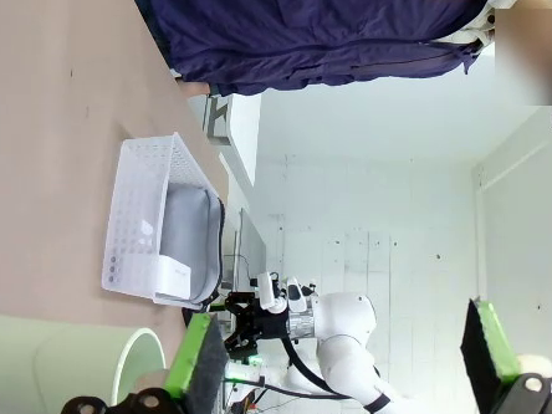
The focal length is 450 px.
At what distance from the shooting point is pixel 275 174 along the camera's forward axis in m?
3.973

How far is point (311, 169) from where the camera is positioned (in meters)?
3.946

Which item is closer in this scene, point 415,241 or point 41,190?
point 41,190

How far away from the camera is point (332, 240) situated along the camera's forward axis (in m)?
3.745

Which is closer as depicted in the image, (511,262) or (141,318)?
(141,318)

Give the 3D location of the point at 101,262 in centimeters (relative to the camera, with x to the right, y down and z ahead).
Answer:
(-21.6, 6.9, 52.4)

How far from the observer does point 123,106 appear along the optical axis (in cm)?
58.0

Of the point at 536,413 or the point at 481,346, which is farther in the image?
the point at 481,346

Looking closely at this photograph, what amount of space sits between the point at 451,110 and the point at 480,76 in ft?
1.465

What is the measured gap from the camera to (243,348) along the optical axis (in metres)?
0.841

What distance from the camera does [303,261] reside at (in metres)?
3.711

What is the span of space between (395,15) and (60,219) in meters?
0.612

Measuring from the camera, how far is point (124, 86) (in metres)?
0.578

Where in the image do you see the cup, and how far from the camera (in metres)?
[30,356], 0.215 metres

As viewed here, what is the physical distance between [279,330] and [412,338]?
9.520ft

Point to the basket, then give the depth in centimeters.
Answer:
(141,216), 53.5 centimeters

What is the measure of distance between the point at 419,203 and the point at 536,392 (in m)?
3.871

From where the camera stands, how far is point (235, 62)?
836 millimetres

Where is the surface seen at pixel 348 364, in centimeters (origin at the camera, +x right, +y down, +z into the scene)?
(13.3, 30.0, 80.6)
